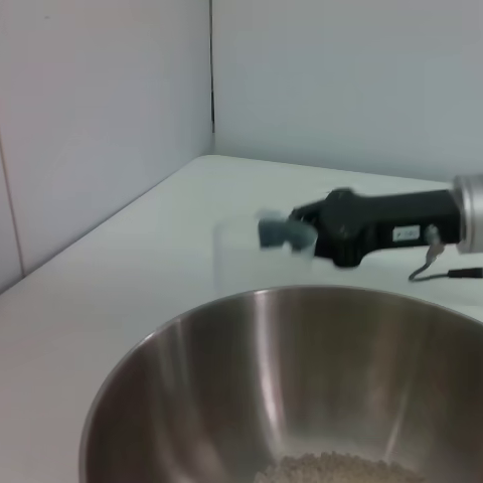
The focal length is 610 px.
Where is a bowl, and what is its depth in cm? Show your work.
Location: (259, 377)
Endpoints: (335, 288), (335, 451)
Apparent size = 451 - 288 = 163 px
Real size ≈ 9.5 cm
Depth = focal length · real size / apparent size = 610 · 9.5 / 163 = 35.6 cm
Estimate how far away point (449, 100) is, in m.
0.740
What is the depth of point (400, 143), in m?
0.782
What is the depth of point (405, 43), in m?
0.729
